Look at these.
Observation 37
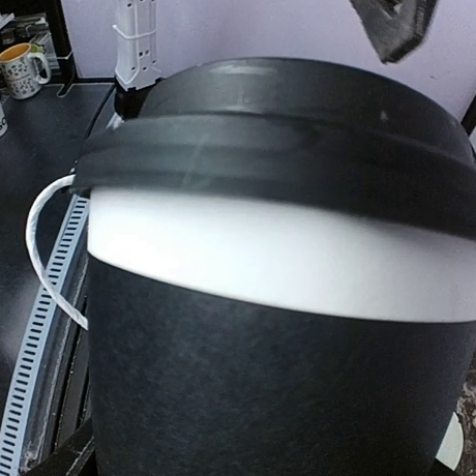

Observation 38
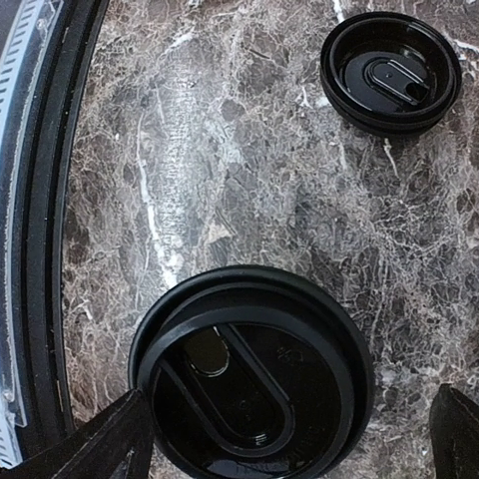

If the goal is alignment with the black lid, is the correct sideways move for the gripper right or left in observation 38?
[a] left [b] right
[b] right
